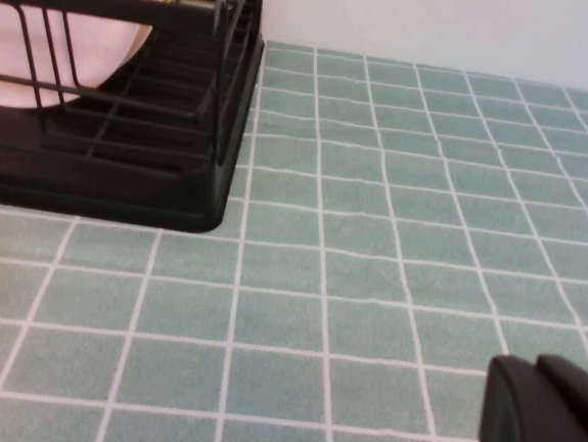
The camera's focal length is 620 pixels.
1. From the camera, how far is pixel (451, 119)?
47.3 cm
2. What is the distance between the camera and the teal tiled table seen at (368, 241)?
35.5 cm
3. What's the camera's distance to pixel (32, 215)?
32.8 cm
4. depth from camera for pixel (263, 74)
47.9 cm
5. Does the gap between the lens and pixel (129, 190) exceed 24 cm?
yes
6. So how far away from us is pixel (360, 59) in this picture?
52.2 cm
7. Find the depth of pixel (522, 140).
46.6 cm
